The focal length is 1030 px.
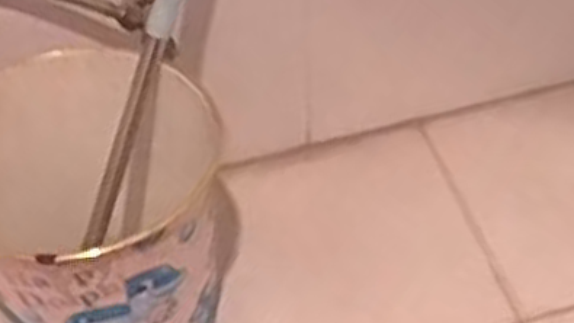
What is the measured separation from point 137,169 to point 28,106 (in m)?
0.121

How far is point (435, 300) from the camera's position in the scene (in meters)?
1.104

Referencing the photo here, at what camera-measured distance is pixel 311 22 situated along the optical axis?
1148 mm

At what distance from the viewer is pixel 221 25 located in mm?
1106

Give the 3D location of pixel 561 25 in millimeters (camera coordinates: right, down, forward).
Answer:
(330, -163, 1236)

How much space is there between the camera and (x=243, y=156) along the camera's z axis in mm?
1249

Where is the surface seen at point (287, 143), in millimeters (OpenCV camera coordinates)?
(0, -22, 1266)

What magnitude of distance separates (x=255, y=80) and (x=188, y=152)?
15.8cm

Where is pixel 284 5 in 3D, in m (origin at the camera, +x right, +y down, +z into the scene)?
(-0.003, -0.169, 1.116)

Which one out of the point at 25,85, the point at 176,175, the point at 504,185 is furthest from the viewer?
the point at 504,185

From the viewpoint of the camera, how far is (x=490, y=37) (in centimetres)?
128.5

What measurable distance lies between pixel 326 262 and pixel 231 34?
0.270 metres

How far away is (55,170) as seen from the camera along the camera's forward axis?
1.030 meters

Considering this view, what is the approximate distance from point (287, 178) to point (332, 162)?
0.060 meters

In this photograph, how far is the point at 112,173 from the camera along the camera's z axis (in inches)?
37.38

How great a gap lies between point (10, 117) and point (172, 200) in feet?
0.663

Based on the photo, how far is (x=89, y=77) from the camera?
980 mm

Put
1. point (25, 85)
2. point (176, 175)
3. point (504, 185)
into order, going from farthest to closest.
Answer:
point (504, 185), point (176, 175), point (25, 85)

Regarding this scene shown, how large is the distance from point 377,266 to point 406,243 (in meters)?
0.047

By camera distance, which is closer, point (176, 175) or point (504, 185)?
point (176, 175)

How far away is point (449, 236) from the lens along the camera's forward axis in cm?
115.5

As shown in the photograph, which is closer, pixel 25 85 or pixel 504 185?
pixel 25 85
